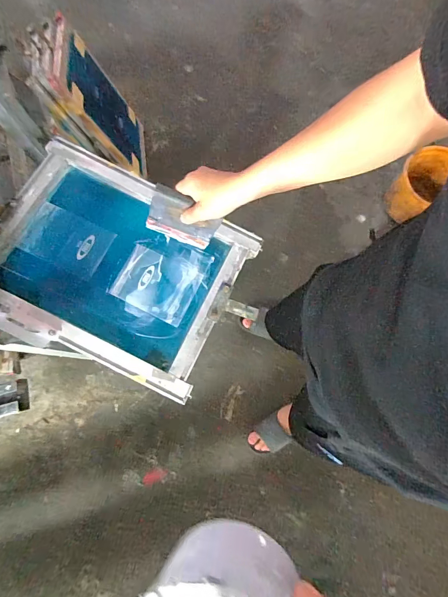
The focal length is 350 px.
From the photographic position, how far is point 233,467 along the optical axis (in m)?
1.30

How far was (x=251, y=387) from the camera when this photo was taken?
135.9 centimetres

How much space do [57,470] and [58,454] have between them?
0.06 meters

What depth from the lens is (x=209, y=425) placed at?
1311mm

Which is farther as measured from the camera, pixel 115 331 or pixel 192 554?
pixel 115 331

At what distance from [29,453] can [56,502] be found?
20.6 cm

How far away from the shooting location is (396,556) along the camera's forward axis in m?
1.18

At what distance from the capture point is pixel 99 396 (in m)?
1.32

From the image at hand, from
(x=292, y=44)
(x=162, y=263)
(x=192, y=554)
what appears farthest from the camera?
(x=292, y=44)

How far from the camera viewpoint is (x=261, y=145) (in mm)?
1635

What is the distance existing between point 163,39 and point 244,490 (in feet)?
6.71

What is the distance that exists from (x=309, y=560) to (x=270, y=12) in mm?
2347

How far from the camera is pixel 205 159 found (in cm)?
166.4

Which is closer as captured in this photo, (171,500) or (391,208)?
(171,500)

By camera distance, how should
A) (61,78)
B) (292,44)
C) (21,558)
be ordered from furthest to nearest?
1. (292,44)
2. (21,558)
3. (61,78)

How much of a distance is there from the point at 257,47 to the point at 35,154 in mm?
1415

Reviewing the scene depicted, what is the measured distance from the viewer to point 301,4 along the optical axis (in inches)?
67.10

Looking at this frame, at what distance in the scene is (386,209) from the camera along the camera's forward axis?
1.50 meters

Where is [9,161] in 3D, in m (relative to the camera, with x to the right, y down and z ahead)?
(-0.590, -0.377, 0.925)

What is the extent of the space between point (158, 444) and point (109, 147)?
3.607 ft

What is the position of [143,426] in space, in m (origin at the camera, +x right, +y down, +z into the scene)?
(-0.303, 0.476, 1.306)

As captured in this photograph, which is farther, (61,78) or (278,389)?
(278,389)

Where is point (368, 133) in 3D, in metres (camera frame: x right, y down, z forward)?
(0.162, -0.186, 0.386)
